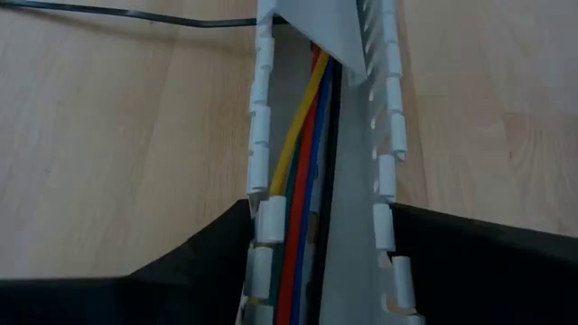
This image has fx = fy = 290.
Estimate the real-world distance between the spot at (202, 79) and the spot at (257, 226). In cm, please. 8.7
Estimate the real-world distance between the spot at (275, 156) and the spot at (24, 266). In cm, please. 10.6
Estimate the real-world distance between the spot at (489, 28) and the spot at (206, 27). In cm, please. 15.0
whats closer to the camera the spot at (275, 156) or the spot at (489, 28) spot at (275, 156)
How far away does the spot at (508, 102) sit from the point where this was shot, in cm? 14.0
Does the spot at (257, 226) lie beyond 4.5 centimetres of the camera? yep
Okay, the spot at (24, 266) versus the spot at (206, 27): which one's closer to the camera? spot at (24, 266)
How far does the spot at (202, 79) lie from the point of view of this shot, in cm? 14.1
